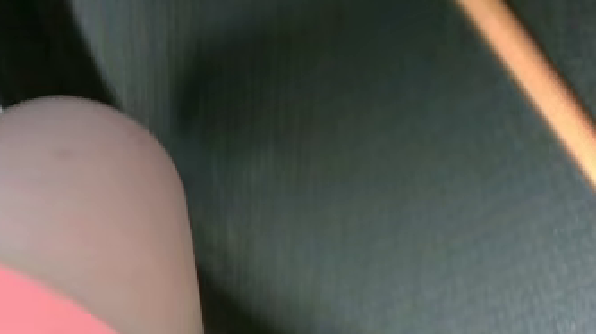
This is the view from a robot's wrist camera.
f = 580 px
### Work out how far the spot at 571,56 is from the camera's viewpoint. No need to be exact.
Approx. 131mm

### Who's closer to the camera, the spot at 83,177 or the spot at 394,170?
The spot at 83,177

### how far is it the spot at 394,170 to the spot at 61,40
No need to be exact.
Approx. 99mm

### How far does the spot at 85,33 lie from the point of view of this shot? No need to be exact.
Approx. 157mm

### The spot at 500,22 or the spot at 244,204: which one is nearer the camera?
The spot at 500,22

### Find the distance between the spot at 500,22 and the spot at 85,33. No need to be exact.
Approx. 106mm

